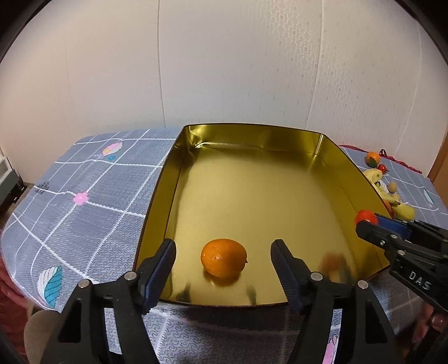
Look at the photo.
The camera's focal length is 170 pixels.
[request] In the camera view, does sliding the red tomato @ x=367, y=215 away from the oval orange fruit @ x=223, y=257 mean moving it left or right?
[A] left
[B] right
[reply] B
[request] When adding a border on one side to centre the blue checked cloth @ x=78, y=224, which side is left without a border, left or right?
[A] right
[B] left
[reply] A
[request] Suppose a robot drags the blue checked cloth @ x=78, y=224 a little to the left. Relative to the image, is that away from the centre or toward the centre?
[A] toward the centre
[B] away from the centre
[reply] B
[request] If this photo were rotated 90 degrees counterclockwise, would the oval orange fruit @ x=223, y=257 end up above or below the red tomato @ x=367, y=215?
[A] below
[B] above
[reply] A
